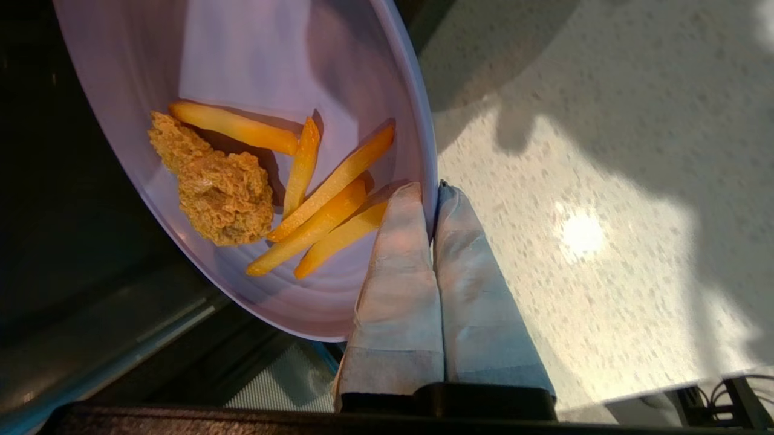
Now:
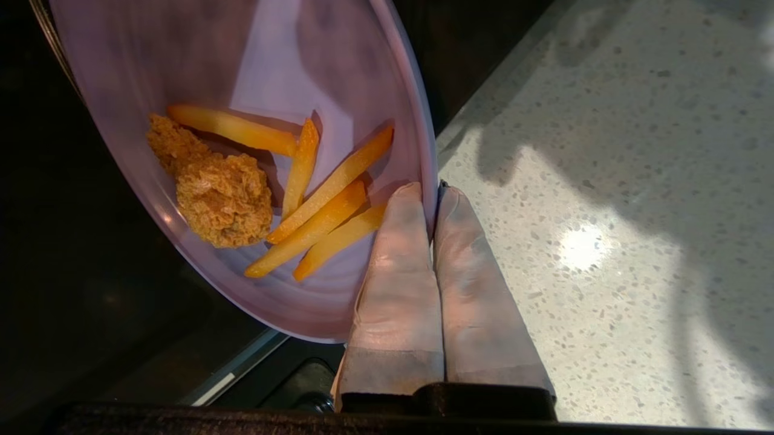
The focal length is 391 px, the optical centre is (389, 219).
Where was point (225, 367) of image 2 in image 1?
hidden
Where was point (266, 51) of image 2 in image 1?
out of view
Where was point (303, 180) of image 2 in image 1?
moved
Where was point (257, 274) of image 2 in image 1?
moved
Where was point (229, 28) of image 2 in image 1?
out of view
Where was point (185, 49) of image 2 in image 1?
out of view
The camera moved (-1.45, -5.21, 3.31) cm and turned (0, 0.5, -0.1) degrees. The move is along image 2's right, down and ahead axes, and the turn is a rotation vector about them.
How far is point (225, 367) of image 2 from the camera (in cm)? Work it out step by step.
Match in image 1: hidden, so can't triangulate
Depth ≈ 27.8 cm
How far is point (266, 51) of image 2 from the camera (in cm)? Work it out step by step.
Match in image 1: out of view, so can't triangulate
Depth ≈ 15.7 cm
